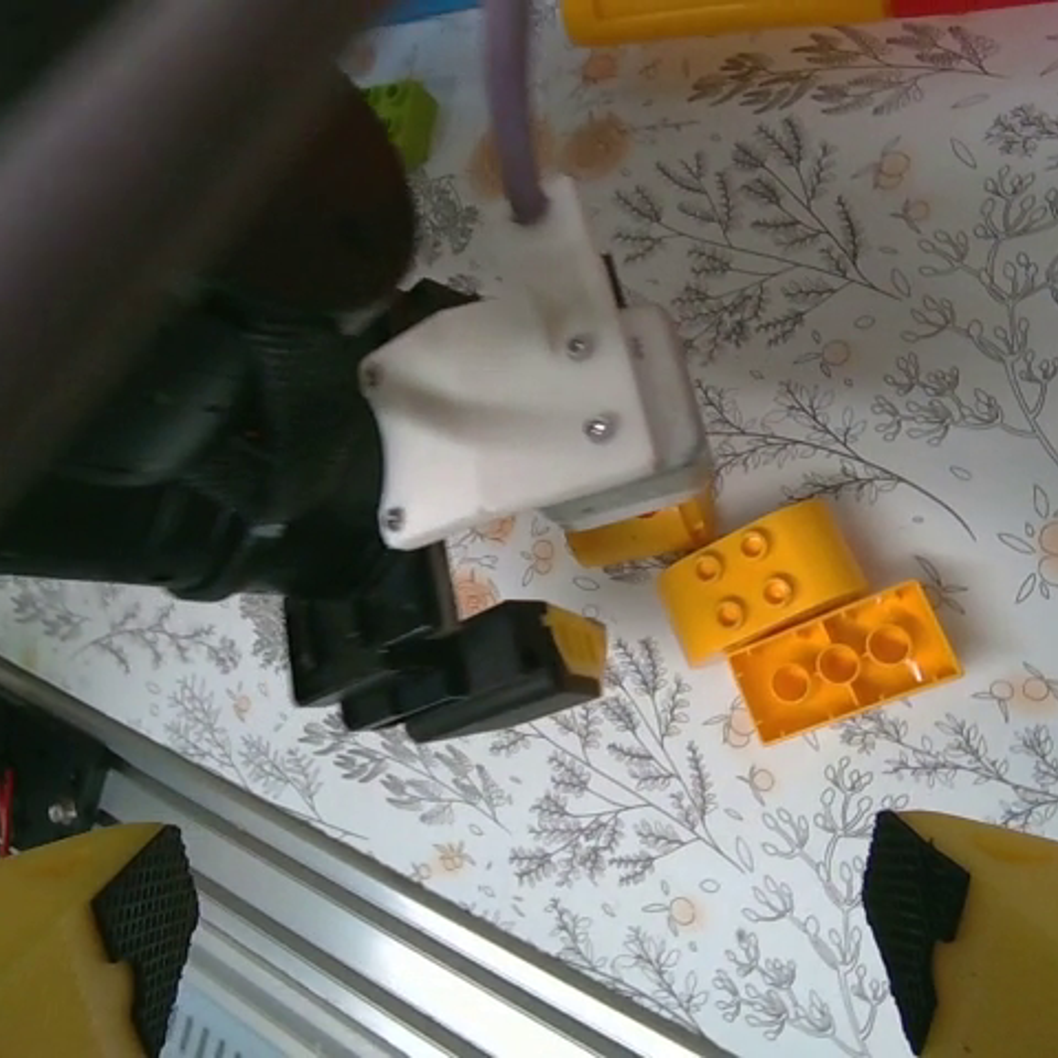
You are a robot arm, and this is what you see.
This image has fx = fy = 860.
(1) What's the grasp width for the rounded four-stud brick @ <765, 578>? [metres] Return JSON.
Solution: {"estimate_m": 0.033}
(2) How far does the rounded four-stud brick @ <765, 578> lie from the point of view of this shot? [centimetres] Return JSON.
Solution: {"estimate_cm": 26.4}
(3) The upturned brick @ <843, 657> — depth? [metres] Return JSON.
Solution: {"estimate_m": 0.267}
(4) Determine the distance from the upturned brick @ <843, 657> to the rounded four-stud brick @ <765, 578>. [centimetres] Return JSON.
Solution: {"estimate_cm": 3.6}
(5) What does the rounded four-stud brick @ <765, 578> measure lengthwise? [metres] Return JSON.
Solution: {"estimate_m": 0.059}
